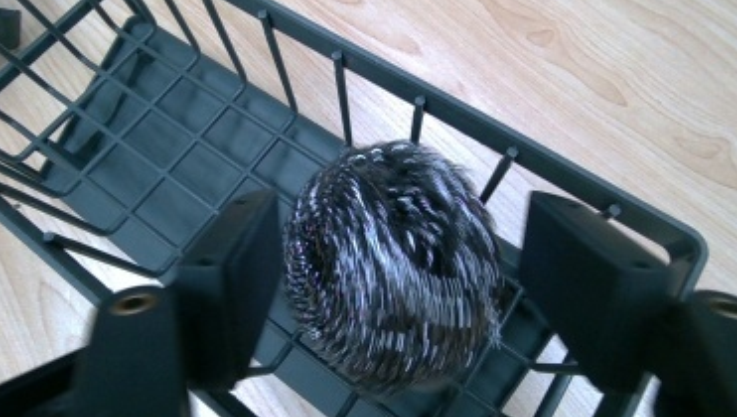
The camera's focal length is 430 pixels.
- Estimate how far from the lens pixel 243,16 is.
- ~0.252 metres.
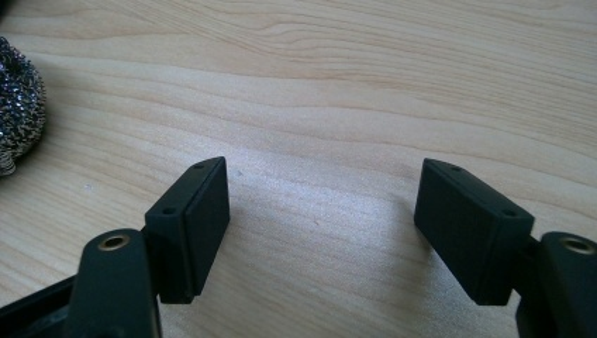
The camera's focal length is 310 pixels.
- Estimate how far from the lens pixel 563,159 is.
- ~0.122 metres.
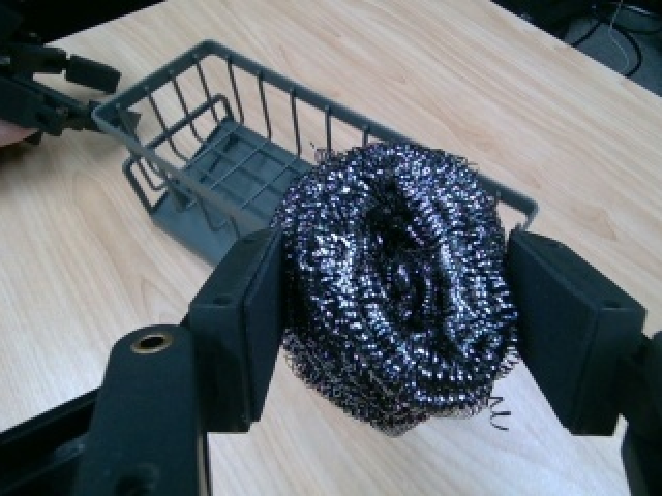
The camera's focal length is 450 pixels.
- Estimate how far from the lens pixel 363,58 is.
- ~0.441 metres.
